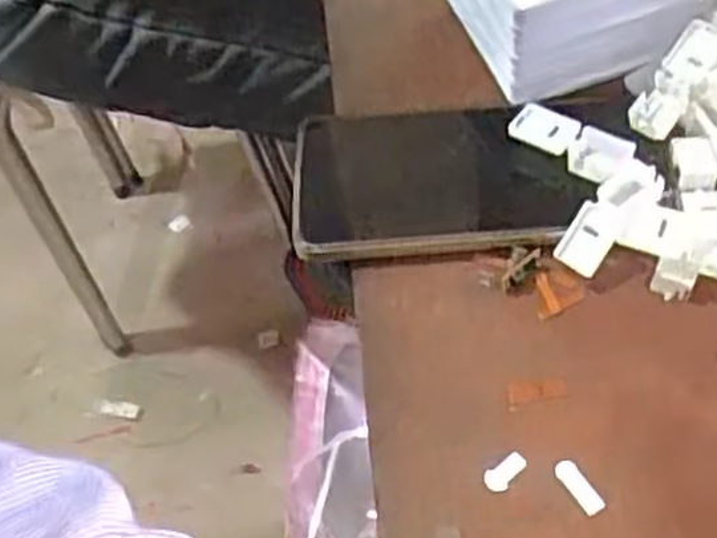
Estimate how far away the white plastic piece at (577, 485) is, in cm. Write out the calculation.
Endpoints: (558, 462), (599, 514)
True size ≈ 2.5 cm
Apparent size = √((599 - 558)² + (514 - 462)²) = 66 px
Focal length ≈ 940 px
Distance from the camera = focal length × true size / apparent size = 940 × 2.5 / 66 = 35.6 cm
